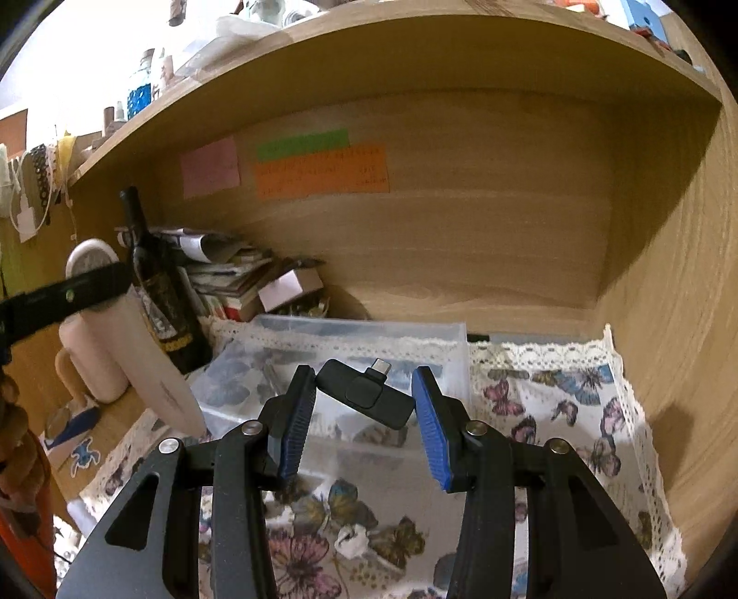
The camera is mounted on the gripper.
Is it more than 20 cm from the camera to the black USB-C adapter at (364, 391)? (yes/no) No
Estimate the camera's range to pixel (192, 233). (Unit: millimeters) Around 333 mm
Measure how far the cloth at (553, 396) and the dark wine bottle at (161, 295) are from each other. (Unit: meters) Around 0.509 m
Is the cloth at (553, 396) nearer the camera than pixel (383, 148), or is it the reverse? The cloth at (553, 396)
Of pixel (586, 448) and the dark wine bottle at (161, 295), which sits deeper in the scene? The dark wine bottle at (161, 295)
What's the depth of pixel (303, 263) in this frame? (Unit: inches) Around 15.6 in
